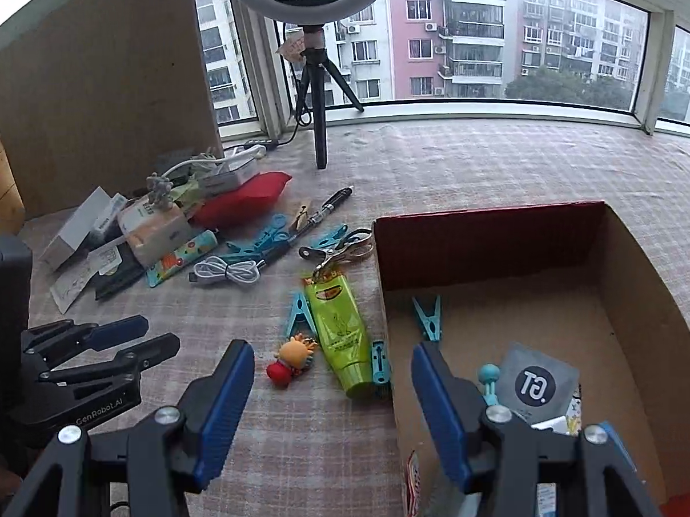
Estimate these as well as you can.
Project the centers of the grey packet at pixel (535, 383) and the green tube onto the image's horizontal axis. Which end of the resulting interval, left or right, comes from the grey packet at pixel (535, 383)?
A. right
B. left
A. right
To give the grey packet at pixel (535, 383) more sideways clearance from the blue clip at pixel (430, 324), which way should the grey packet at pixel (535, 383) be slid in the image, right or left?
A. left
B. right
B. right
